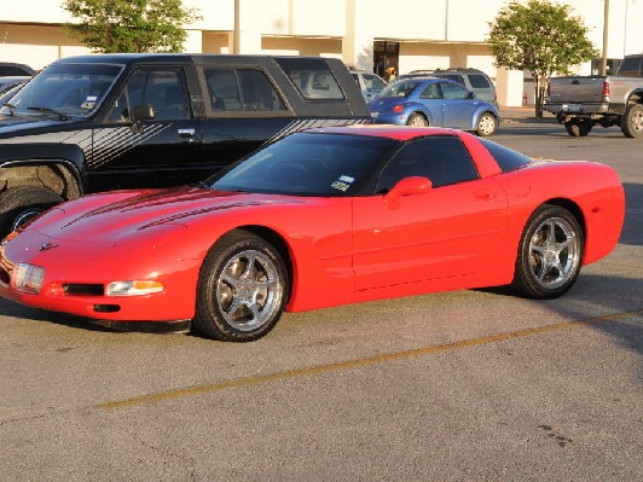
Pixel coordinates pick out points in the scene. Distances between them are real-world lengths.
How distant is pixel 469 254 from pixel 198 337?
6.76ft

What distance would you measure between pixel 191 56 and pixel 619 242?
4.47 metres

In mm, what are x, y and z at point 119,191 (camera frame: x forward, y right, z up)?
(9037, -1444, 354)

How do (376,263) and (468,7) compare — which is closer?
(376,263)

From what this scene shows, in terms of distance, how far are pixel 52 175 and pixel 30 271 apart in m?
3.12

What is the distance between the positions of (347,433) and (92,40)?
34.9 metres

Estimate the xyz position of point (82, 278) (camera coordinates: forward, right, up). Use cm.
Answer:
(741, -140, -22)

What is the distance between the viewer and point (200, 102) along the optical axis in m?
11.4

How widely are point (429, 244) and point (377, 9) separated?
46.1m

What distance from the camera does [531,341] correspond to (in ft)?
26.0

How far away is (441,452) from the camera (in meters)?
5.63

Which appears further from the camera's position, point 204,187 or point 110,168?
point 110,168

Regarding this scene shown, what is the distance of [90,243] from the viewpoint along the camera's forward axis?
7.65m

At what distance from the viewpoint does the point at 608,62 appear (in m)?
63.3

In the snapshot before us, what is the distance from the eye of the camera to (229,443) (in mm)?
5695

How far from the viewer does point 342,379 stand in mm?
6877

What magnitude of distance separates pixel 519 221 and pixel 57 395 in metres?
3.89

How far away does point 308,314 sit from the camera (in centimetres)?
867

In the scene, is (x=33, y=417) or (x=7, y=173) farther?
(x=7, y=173)

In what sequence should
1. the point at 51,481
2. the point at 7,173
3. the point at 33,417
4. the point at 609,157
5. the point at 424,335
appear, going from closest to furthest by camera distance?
the point at 51,481
the point at 33,417
the point at 424,335
the point at 7,173
the point at 609,157

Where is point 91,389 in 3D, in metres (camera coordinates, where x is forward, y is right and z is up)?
(6.60, -1.20, -0.77)

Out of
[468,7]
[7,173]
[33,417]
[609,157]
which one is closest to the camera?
[33,417]

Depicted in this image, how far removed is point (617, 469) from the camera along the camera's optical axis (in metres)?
5.45
